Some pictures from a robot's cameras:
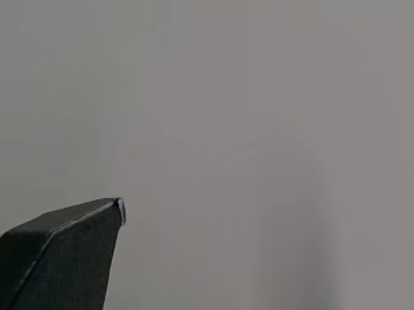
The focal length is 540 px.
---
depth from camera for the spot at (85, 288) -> 3.3 inches
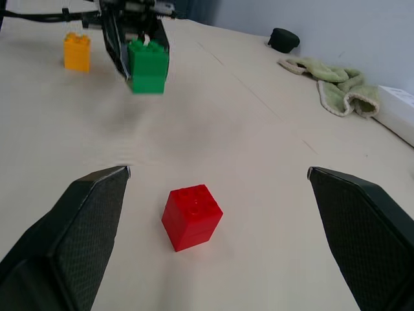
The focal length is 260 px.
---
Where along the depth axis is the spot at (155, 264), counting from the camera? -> 7.2 inches
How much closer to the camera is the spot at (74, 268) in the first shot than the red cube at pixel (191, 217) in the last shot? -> 3.6 inches
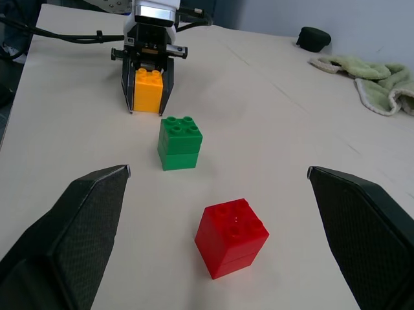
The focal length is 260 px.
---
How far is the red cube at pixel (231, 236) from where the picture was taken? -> 5.8 inches
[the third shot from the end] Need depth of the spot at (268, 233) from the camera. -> 6.0 inches
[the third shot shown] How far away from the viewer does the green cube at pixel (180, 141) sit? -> 8.5 inches
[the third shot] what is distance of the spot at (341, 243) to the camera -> 3.1 inches
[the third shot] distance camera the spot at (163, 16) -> 10.3 inches
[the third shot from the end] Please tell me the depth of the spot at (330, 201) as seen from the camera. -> 6.5 inches
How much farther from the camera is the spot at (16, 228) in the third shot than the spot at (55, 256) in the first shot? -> 3.4 inches
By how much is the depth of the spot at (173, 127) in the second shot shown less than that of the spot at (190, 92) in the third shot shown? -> 2.1 inches
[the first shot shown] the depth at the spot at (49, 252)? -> 2.9 inches
